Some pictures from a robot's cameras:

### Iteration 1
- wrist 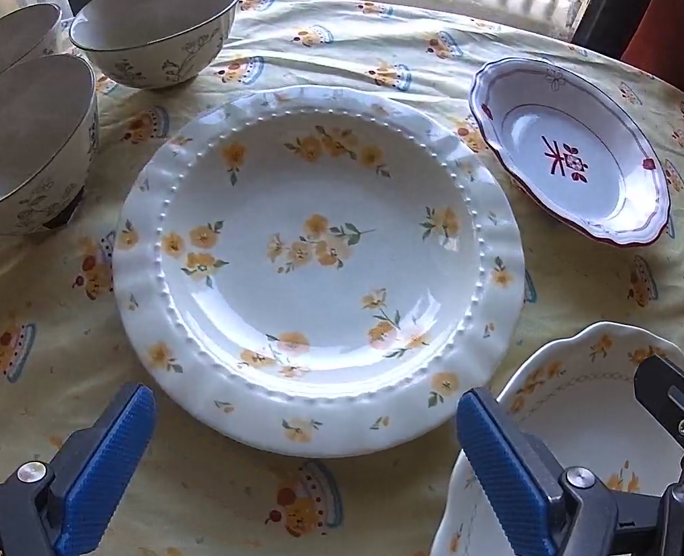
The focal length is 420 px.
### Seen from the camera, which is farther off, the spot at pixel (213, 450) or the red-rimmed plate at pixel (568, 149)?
red-rimmed plate at pixel (568, 149)

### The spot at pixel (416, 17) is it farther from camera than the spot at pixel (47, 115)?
Yes


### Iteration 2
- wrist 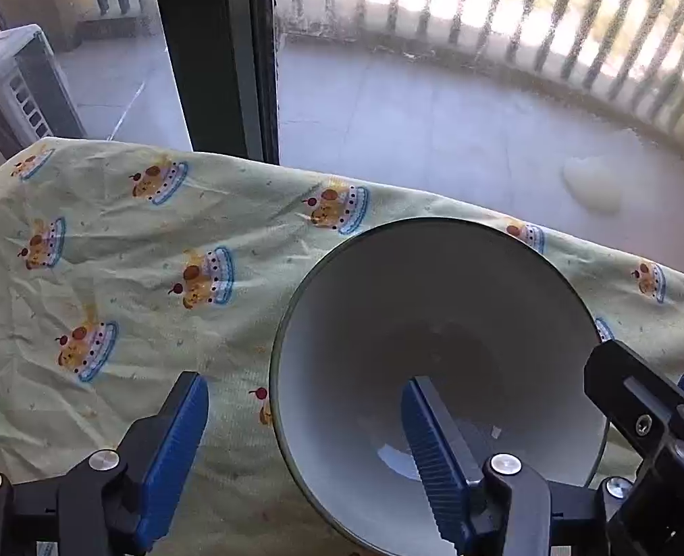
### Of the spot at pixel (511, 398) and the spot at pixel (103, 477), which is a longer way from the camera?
spot at pixel (511, 398)

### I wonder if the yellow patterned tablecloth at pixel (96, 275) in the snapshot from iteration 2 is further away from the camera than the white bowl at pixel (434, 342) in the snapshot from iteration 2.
Yes

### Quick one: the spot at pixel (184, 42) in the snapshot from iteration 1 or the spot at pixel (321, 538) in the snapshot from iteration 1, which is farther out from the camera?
spot at pixel (184, 42) in the snapshot from iteration 1

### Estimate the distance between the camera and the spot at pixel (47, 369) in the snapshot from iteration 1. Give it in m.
0.180

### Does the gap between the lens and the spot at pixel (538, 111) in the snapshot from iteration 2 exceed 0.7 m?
No

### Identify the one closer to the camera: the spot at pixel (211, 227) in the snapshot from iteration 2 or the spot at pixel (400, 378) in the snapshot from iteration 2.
spot at pixel (400, 378) in the snapshot from iteration 2

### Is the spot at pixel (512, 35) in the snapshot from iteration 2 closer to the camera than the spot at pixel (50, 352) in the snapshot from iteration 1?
No

